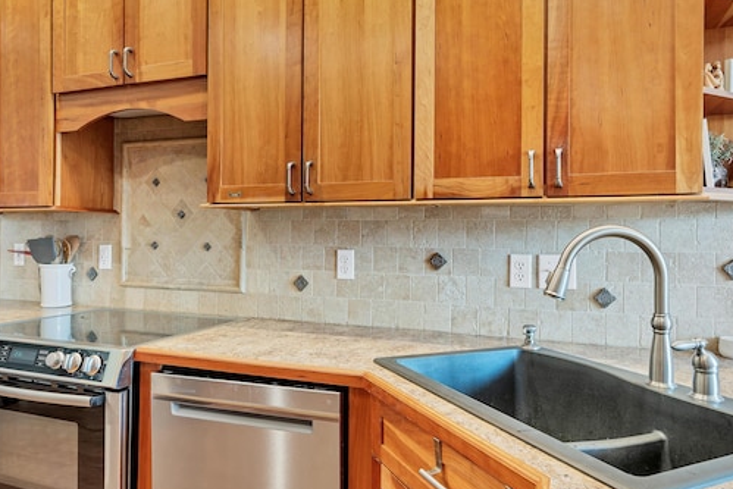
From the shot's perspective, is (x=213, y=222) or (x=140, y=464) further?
(x=213, y=222)

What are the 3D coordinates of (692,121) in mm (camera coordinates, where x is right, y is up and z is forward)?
(818, 310, 1338)

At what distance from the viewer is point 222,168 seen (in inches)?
76.8

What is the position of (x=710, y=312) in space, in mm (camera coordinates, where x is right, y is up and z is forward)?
(1057, -207, 1647)

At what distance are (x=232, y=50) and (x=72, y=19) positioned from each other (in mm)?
846

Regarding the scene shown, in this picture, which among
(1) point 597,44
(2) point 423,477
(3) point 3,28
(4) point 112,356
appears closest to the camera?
(2) point 423,477

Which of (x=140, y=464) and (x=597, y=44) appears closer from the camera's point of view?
(x=597, y=44)

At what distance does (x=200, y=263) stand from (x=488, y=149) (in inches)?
56.9

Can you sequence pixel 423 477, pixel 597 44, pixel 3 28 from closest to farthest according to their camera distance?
pixel 423 477 < pixel 597 44 < pixel 3 28

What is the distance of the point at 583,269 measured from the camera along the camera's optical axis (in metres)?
1.80

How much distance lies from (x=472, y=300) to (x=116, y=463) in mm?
1288

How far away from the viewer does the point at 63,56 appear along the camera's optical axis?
226 cm

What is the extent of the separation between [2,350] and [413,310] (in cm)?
144

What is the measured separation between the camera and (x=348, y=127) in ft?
5.79

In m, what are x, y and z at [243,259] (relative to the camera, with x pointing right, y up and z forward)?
(-0.53, -0.06, 2.33)

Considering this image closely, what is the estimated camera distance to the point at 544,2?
1.50 m

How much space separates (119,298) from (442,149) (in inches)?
69.8

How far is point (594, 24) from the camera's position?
4.76ft

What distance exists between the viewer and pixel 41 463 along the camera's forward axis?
1.82 meters

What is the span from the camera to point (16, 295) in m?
2.80

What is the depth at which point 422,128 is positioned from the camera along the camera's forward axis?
1662mm

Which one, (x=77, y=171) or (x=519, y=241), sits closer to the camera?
(x=519, y=241)

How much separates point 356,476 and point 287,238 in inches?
42.1
